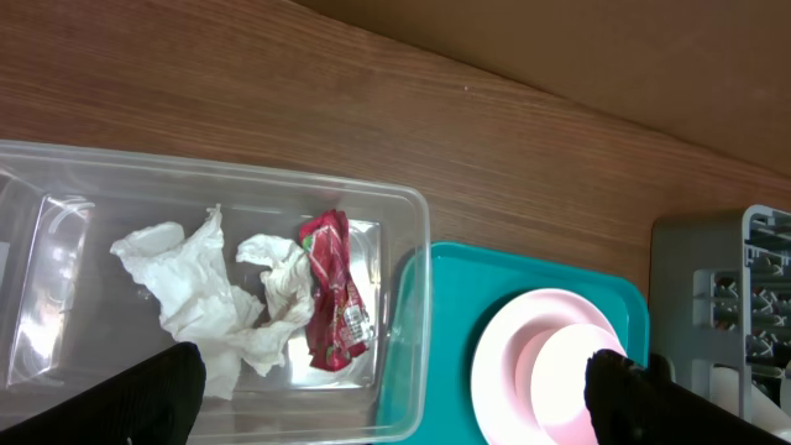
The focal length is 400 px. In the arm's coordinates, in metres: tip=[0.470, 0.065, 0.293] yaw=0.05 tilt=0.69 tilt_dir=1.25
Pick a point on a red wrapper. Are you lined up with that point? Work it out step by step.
Red wrapper: at (339, 326)
Where the gripper would land if lowered vertically: (309, 314)
Offset right in the picture ≈ 0.025 m
Offset up in the picture ≈ -0.010 m
Picture right, in the arm's axes = (cos(yaw), sin(yaw)) = (cos(0.05), sin(0.05)) = (0.999, 0.050)
Picture up, in the arm's axes = (-sin(yaw), cos(yaw)) = (-0.050, 0.999)
Move = offset right · picture right + offset up · picture up = 0.025 · (0.999, 0.050) + (-0.010) · (-0.050, 0.999) = (0.025, -0.009) m
Target = tip + move = (0.470, 0.065) + (0.025, -0.009) = (0.495, 0.056) m
Distance to move = √(0.025² + (-0.009)²) = 0.027 m
Lined up (within 0.02 m)? 0.027 ≥ 0.02, so no
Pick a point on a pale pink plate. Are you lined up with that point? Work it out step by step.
Pale pink plate: at (545, 309)
Where the gripper would land if lowered vertically: (309, 314)
Offset right in the picture ≈ 0.248 m
Offset up in the picture ≈ 0.003 m
Picture right, in the arm's axes = (cos(yaw), sin(yaw)) = (cos(0.05), sin(0.05)) = (0.999, 0.050)
Picture up, in the arm's axes = (-sin(yaw), cos(yaw)) = (-0.050, 0.999)
Move = offset right · picture right + offset up · picture up = 0.248 · (0.999, 0.050) + 0.003 · (-0.050, 0.999) = (0.248, 0.015) m
Target = tip + move = (0.470, 0.065) + (0.248, 0.015) = (0.718, 0.080) m
Distance to move = √(0.248² + 0.015²) = 0.248 m
Lined up (within 0.02 m)? 0.248 ≥ 0.02, so no
